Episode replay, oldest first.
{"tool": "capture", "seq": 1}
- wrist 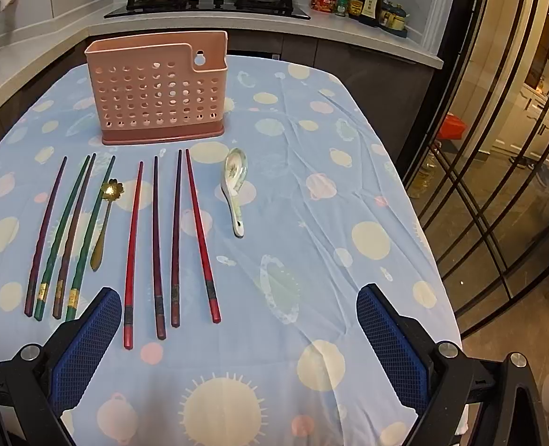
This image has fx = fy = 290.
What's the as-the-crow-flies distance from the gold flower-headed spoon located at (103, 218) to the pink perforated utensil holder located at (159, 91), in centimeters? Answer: 17.6 centimetres.
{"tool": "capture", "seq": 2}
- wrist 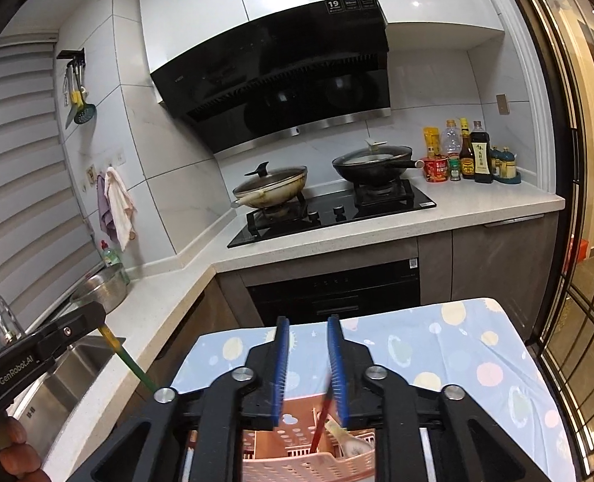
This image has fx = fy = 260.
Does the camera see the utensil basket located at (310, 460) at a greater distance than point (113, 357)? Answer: No.
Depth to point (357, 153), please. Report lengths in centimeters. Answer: 95.7 centimetres.
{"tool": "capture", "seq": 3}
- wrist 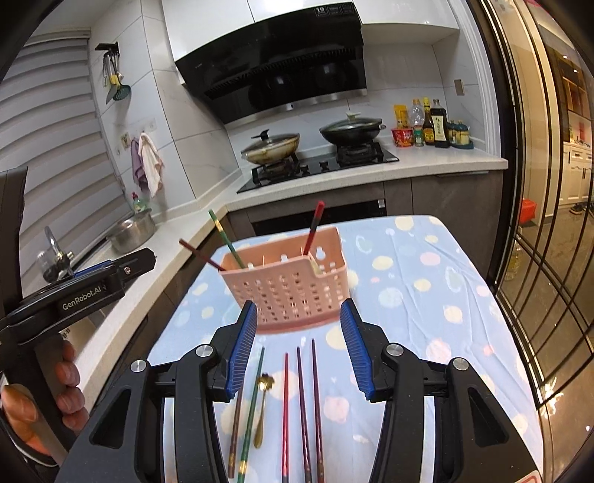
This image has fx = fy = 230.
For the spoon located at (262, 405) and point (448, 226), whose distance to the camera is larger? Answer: Point (448, 226).
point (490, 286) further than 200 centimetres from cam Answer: No.
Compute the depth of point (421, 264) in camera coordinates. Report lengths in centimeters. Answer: 43.3 centimetres.
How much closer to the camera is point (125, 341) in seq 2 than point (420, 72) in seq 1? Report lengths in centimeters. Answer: 41.8 centimetres.
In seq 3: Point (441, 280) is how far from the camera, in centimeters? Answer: 38.1 centimetres.
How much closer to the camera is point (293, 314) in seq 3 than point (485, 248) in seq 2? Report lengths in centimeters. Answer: 32.1 centimetres.
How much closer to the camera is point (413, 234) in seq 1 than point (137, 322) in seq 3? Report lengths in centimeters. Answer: 10.3 centimetres.
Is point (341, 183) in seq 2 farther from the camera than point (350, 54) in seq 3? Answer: Yes.
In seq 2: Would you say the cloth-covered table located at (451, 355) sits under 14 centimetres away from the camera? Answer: No.
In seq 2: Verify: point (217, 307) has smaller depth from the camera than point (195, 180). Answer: Yes.
